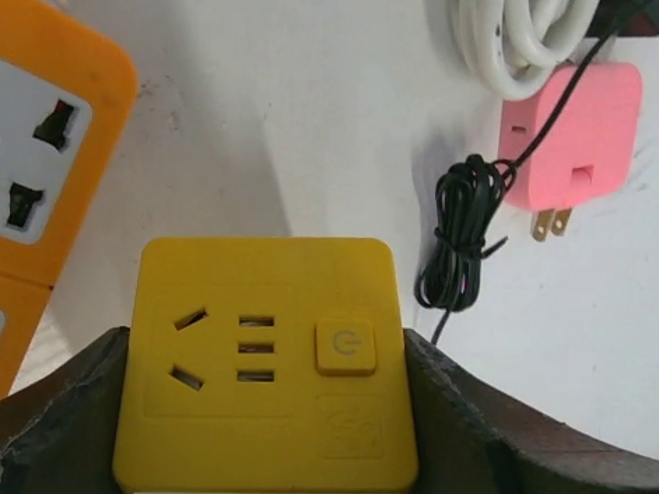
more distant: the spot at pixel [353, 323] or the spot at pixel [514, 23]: The spot at pixel [514, 23]
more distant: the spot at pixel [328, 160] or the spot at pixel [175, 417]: The spot at pixel [328, 160]
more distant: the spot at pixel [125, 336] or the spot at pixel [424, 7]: The spot at pixel [424, 7]
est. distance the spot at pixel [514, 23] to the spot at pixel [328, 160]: 7 cm
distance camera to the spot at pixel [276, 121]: 19 cm
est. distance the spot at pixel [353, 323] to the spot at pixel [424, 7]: 13 cm
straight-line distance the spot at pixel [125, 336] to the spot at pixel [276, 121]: 9 cm
